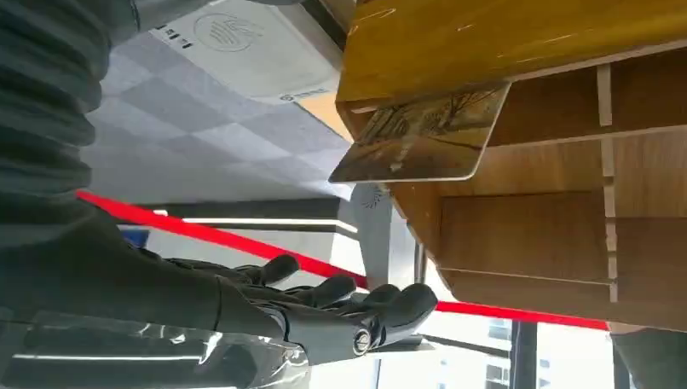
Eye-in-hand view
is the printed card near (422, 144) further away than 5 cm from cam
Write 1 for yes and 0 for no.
1
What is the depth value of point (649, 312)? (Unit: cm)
20.0
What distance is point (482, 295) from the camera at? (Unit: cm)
25.0
